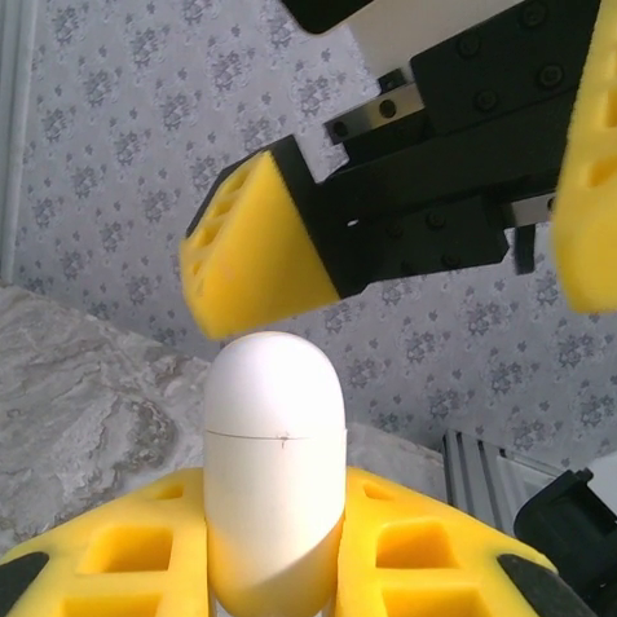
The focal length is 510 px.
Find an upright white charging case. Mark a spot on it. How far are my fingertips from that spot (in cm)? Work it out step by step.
Where the fingertips would meet: pixel (269, 502), depth ≈ 9.3 cm
Upright white charging case: pixel (273, 427), depth ≈ 6.9 cm
Forward = object depth − fingertip depth = 6.9 − 9.3 = -2.4 cm
Right of the fingertips ≈ 0.0 cm
Down from the fingertips ≈ -1.9 cm
Straight-line distance = √(forward² + right² + down²) = √((-2.4)² + 0.0² + (-1.9)²) = 3.1 cm
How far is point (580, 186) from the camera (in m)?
0.07
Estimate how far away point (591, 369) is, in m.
0.62
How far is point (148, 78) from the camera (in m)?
0.66
